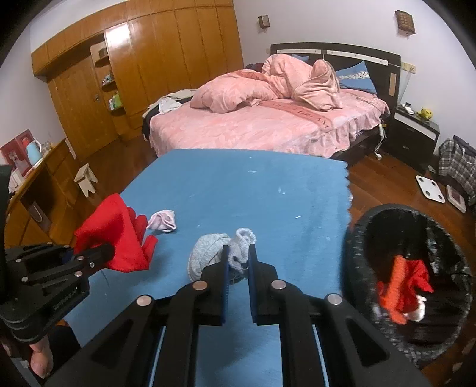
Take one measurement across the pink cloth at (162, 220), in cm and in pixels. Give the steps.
Real size ≈ 4.1 cm
Opposite edges: (161, 231), (164, 209)
Apparent size = sqrt((164 - 161)^2 + (231 - 209)^2) = 22 px
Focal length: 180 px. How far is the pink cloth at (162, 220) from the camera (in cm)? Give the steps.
Depth = focal length * real size / apparent size = 180 * 4.1 / 22 = 33.5 cm
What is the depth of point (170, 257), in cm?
29.8
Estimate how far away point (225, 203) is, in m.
0.375
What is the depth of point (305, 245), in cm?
27.8
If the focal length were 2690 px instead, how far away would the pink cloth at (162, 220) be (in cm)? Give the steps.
Depth = focal length * real size / apparent size = 2690 * 4.1 / 22 = 501.3 cm
